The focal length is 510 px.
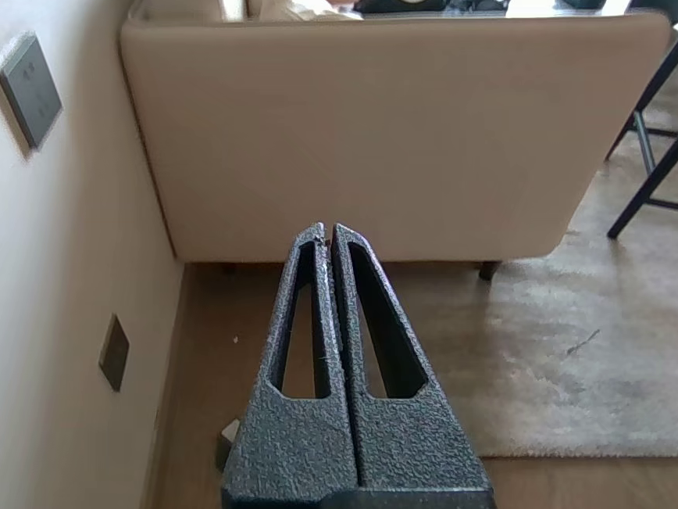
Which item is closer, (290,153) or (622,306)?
(290,153)

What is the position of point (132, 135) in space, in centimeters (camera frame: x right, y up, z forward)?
(-33.7, 19.3, 80.4)

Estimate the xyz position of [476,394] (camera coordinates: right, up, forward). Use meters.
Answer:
(0.285, -0.295, 1.094)

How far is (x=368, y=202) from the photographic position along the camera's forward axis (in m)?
1.008

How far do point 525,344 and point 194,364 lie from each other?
2.435 ft

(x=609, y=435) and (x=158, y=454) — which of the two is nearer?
(x=158, y=454)

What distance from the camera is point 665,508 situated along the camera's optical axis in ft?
3.215

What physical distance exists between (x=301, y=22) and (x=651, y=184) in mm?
1007

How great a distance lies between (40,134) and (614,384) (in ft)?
3.827

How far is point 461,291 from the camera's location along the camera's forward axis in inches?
50.25

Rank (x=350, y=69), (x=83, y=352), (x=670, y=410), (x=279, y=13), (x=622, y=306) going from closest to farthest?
(x=83, y=352), (x=350, y=69), (x=279, y=13), (x=670, y=410), (x=622, y=306)

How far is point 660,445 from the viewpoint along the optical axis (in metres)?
1.053

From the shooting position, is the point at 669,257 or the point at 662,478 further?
the point at 669,257

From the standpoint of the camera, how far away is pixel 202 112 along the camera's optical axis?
2.725 feet

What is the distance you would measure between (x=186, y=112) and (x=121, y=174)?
6.30 inches

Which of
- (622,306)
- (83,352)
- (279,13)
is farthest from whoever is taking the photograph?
(622,306)

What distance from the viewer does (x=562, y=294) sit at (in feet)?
4.249

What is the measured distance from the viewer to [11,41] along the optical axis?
44.3 centimetres

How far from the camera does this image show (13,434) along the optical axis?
0.431m

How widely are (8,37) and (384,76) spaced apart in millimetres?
530

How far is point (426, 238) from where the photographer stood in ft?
3.589

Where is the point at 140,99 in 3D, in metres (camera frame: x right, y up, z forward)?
(-0.322, 0.249, 0.799)

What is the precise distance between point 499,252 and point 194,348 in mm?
706
